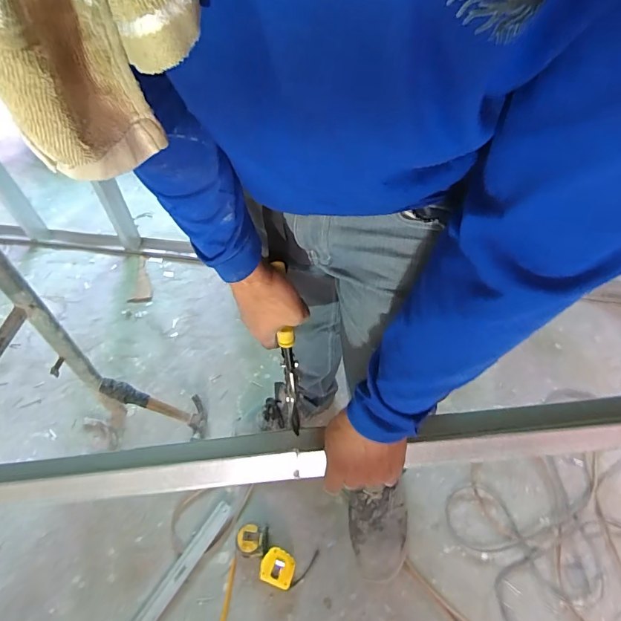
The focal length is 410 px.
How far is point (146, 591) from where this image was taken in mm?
884

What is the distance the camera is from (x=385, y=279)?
42.2 cm

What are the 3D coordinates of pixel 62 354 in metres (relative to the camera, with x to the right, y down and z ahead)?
(-0.529, 0.094, 0.880)

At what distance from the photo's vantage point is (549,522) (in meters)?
0.918

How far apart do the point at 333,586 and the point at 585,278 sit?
0.898 metres

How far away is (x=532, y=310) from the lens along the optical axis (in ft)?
0.837

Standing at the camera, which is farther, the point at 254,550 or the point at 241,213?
the point at 254,550

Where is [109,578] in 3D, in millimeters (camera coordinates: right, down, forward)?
(-441, 587, 907)

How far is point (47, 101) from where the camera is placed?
167 mm

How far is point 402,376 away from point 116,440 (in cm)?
98.3

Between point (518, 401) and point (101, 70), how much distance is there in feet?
3.850

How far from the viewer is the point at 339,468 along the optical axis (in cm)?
47.1

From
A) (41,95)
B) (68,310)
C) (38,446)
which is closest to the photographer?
(41,95)

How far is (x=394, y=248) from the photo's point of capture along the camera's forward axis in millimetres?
402

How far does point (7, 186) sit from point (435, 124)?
1.677m

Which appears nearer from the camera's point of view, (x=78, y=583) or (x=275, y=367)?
(x=78, y=583)

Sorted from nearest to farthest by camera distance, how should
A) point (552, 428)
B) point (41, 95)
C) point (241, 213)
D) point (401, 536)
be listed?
point (41, 95) < point (241, 213) < point (552, 428) < point (401, 536)

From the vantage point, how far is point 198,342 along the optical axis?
1.265 meters

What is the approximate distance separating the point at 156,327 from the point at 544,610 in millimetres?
1213

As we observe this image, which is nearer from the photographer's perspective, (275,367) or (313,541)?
(313,541)

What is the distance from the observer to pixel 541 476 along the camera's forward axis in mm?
988

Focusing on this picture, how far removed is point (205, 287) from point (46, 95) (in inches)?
49.06

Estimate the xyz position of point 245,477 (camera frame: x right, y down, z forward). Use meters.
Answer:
(-0.080, 0.205, 0.509)
